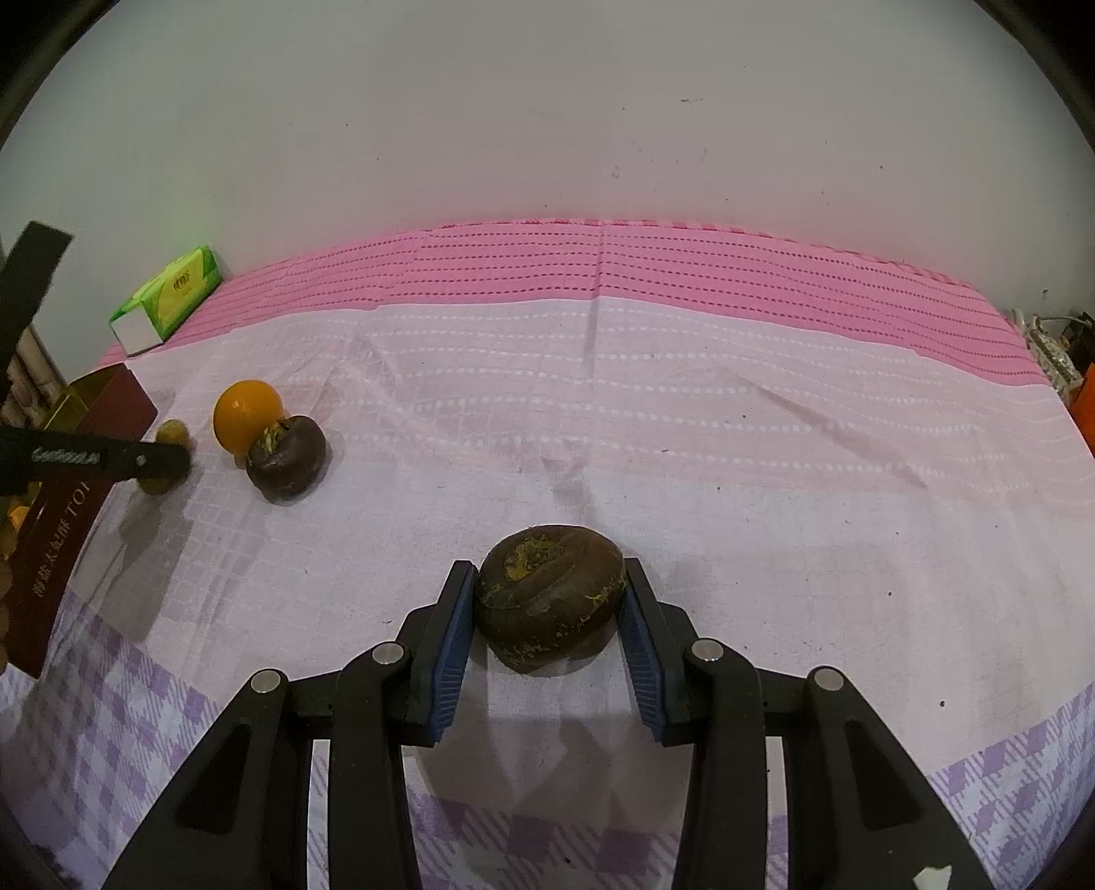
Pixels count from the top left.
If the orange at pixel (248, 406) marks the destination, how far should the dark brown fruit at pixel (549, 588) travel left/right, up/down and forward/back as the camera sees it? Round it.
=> 5 in to the left; 2 in up; 2 in forward.
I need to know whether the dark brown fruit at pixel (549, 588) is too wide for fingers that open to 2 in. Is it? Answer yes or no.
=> No.
